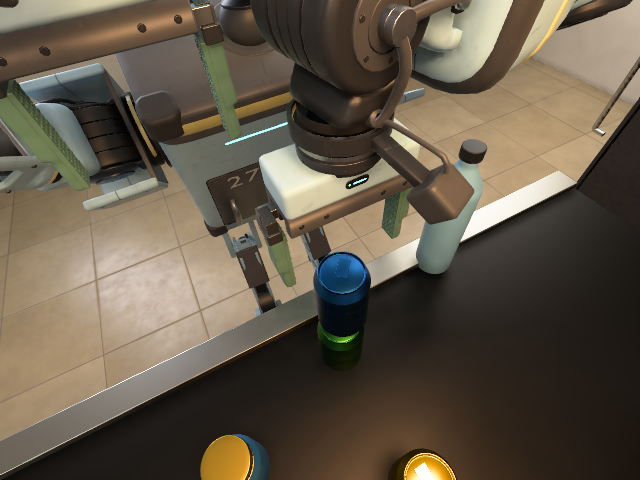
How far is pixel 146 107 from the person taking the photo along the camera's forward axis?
384 mm

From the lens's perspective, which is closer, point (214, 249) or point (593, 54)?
point (214, 249)

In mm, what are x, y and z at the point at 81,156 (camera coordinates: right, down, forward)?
(-301, -105, 417)

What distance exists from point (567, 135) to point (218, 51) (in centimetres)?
275.3

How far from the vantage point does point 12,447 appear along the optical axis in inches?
18.83

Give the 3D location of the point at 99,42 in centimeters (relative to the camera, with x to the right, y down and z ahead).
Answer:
(-12.2, -10.9, 18.3)

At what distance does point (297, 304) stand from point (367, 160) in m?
0.42

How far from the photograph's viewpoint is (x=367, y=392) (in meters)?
0.51

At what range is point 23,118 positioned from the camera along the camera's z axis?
20.0 cm

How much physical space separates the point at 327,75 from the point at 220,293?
1626mm

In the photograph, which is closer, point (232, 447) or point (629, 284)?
point (232, 447)

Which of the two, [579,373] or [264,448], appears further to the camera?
[579,373]

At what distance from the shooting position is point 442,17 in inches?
6.92

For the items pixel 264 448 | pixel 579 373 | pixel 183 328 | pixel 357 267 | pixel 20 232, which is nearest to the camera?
pixel 357 267

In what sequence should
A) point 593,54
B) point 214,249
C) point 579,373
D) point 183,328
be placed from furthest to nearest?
1. point 593,54
2. point 214,249
3. point 183,328
4. point 579,373

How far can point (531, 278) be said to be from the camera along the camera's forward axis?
2.009ft

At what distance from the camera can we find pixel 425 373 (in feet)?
1.71

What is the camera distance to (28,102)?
0.21m

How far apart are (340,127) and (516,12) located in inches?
4.26

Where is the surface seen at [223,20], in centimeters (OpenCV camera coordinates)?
(-12.1, -27.5, 41.4)

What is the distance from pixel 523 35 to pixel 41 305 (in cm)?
218.4

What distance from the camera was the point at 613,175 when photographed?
152.6cm

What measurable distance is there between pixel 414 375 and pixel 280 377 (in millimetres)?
212
